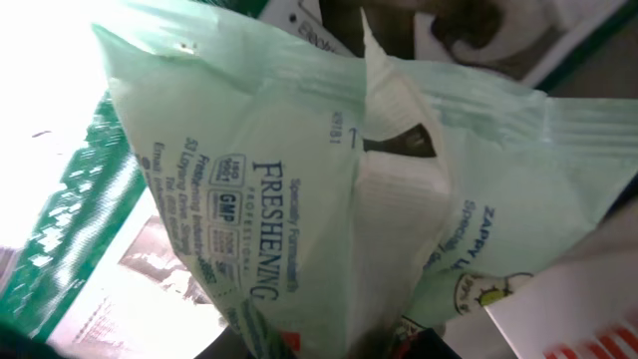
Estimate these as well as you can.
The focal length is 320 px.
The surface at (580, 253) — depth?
0.092 m
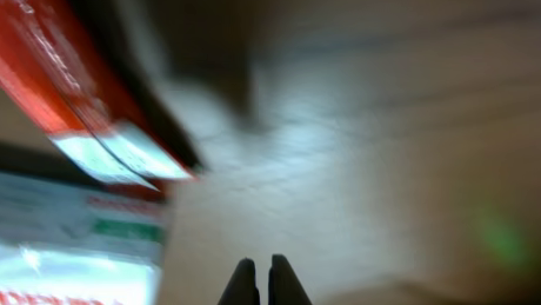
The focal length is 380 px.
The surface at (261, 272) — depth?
0.153 m
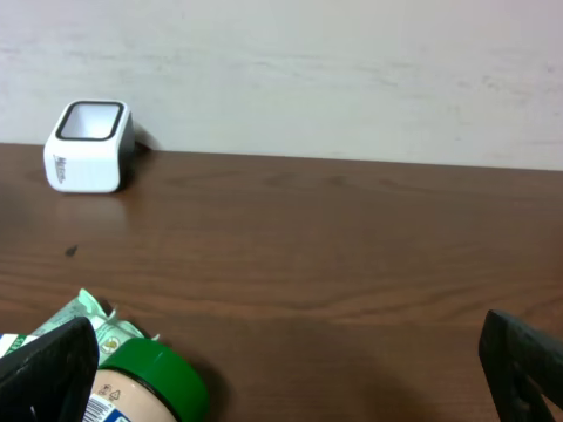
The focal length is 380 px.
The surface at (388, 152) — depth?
0.601 m
